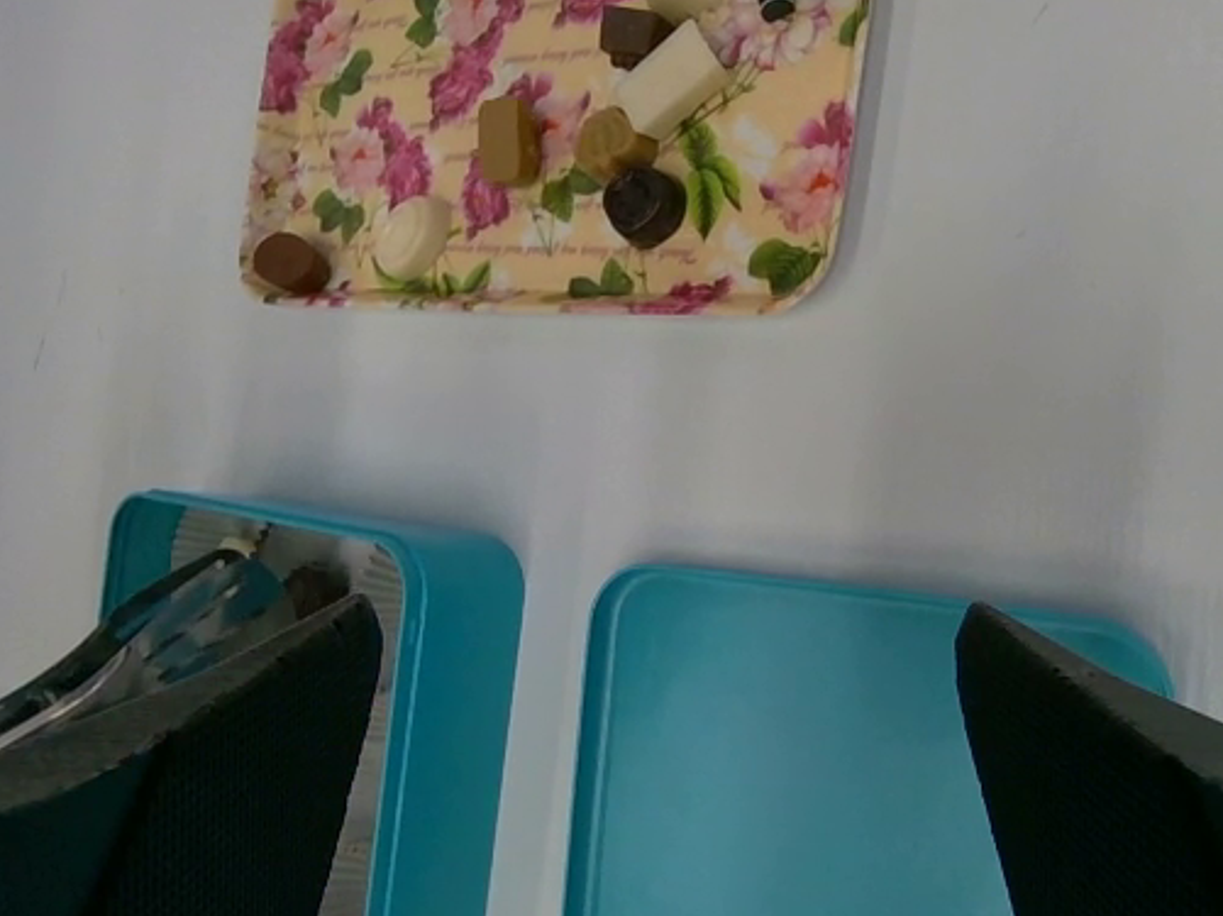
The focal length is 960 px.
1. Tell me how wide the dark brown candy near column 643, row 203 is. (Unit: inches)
1.1 in
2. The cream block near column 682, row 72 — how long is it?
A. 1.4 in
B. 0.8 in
A.
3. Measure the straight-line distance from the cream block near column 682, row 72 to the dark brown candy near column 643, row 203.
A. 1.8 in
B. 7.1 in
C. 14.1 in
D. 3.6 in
A.
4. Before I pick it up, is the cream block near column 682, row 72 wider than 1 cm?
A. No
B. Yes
B.
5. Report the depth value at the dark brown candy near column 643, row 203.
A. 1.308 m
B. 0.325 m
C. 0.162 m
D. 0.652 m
B.
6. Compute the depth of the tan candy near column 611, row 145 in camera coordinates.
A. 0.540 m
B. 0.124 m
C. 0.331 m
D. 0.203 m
C.
